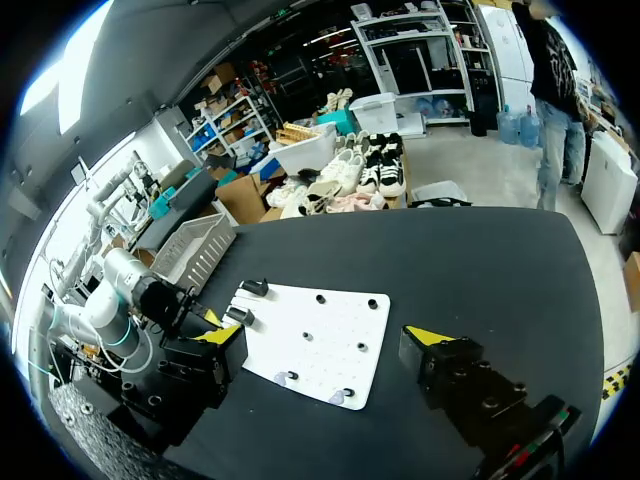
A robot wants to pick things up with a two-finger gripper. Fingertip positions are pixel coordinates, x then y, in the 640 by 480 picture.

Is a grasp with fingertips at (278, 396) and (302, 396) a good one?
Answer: No

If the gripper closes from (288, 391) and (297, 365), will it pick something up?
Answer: No

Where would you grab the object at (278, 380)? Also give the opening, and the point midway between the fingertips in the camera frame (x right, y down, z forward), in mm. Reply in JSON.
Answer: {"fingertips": [[279, 369], [298, 396]], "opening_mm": 50, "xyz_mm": [-47, 172, 236]}

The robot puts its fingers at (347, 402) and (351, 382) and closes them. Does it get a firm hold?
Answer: Yes

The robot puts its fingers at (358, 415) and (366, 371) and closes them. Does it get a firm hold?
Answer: No

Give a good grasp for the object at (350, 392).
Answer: [[348, 404], [351, 380]]

